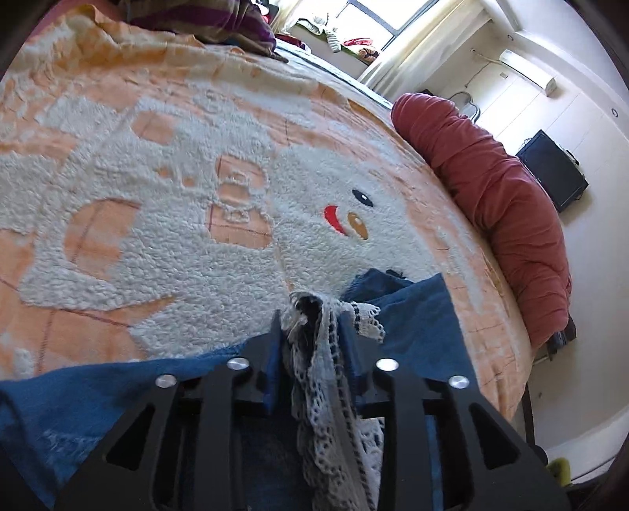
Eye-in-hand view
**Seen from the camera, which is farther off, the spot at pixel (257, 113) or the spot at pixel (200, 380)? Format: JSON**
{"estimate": "spot at pixel (257, 113)"}

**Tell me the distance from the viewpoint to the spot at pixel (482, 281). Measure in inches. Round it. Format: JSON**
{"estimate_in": 16}

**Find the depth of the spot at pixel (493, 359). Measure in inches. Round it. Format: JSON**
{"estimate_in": 10}

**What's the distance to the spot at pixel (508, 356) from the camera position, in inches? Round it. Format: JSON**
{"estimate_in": 11}

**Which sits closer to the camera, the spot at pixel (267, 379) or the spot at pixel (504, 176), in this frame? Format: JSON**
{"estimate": "spot at pixel (267, 379)"}

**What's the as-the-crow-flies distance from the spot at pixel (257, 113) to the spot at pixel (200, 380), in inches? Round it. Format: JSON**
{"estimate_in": 12}

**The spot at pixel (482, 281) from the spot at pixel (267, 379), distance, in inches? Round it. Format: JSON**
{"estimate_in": 19}

